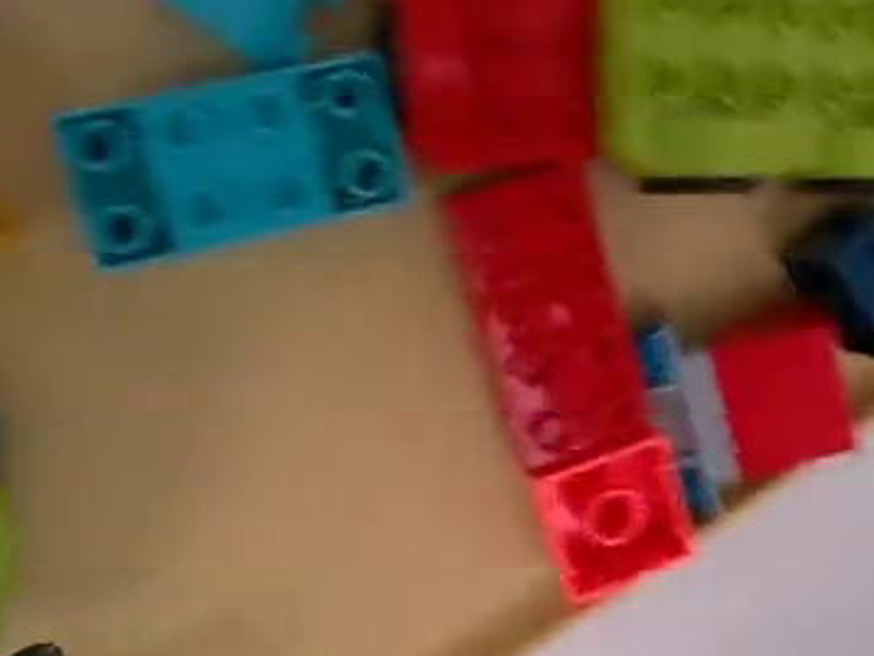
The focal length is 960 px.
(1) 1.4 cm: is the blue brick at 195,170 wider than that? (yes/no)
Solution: yes
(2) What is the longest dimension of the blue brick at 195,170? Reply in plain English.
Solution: About 6.5 cm.
